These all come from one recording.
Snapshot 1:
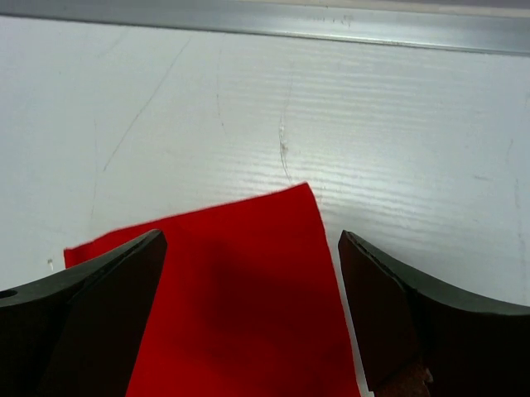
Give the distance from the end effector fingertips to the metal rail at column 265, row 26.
around 12.9 cm
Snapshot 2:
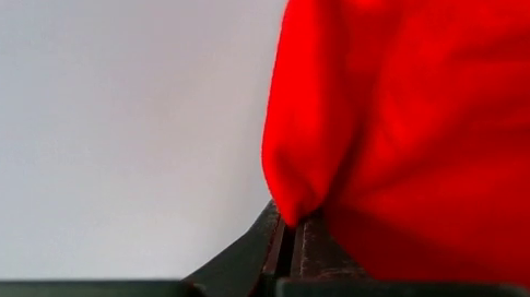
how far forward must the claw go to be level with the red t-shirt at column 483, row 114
around 1.6 cm
